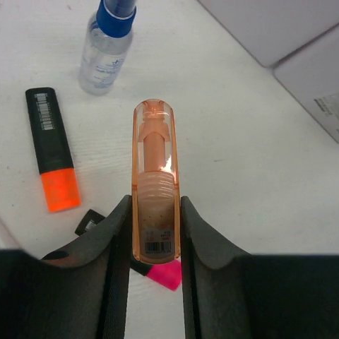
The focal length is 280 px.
The distance from the camera to the spot at pixel [299, 51] is 30.2 cm.
Of the blue-capped bottle seen at [107, 46] and the translucent orange highlighter seen at [155, 176], the lower depth value goes to the translucent orange highlighter.
In camera coordinates, the spot at pixel [261, 238] has a depth of 30.5 cm.
From the lens, the spot at pixel [113, 301] is about 8.2 cm away.
Looking through the camera, the spot at pixel [61, 160] is about 22.6 cm away.
The camera sees the spot at pixel [151, 55] at a depth of 28.8 cm.
